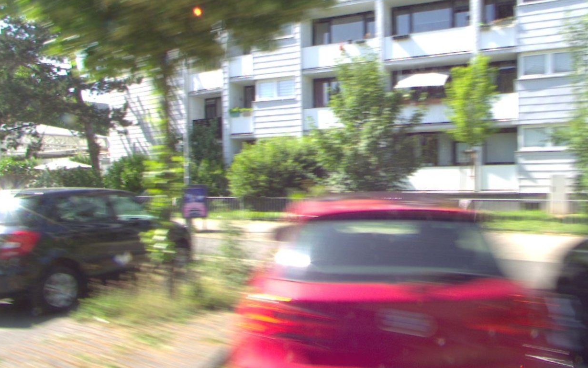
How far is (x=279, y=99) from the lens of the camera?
72.6ft

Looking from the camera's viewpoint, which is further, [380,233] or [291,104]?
[291,104]

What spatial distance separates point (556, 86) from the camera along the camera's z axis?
1617cm

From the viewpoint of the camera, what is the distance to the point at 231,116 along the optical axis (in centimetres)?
2354

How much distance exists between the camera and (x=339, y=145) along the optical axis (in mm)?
14383

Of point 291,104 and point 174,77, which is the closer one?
point 174,77

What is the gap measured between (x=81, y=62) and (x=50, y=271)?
2.42m

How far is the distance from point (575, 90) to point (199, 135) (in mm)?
17311

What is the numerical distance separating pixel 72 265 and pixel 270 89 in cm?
1694

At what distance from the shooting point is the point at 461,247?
239 centimetres

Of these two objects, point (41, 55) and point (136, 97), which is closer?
point (41, 55)

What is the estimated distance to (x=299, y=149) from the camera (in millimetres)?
16770

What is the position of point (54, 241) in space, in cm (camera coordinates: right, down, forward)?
(-283, 67, 609)

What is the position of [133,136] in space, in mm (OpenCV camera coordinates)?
(-9897, -2871, 31164)

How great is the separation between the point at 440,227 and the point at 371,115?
12096mm

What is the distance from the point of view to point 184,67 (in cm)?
566

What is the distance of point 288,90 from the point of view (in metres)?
22.1

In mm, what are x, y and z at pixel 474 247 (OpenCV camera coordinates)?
(990, 334, 2461)

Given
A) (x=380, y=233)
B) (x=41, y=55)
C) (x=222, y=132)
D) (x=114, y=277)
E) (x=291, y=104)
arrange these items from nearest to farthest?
(x=380, y=233), (x=41, y=55), (x=114, y=277), (x=291, y=104), (x=222, y=132)

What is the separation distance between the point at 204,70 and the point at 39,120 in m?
21.7

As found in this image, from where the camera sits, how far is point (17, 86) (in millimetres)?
22716

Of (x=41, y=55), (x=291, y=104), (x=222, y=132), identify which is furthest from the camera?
(x=222, y=132)

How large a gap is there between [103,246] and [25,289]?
1130 millimetres
